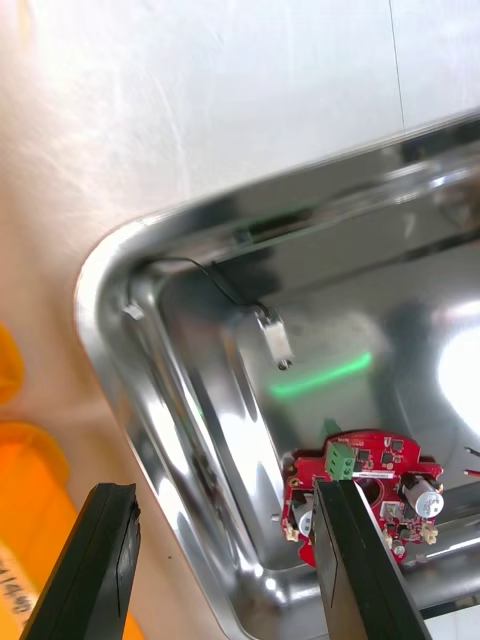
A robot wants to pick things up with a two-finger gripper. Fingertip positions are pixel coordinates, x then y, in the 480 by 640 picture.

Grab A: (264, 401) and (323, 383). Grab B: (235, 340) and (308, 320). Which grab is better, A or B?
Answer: B

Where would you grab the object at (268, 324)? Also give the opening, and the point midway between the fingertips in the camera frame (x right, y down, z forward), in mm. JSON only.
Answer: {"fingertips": [[244, 349], [306, 326]], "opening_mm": 32, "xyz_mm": [22, 13, 190]}

